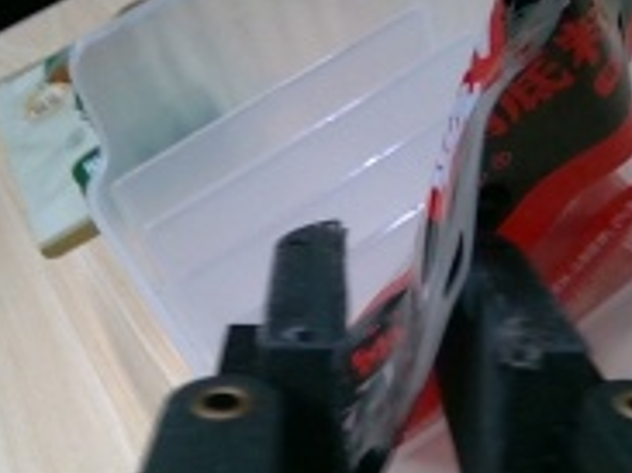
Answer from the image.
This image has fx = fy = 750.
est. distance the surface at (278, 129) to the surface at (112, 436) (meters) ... 0.116
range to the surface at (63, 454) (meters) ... 0.248
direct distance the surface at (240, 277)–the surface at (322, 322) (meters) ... 0.132
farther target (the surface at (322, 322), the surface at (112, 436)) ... surface at (112, 436)
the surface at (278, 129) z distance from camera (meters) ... 0.251
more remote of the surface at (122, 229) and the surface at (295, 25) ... surface at (295, 25)
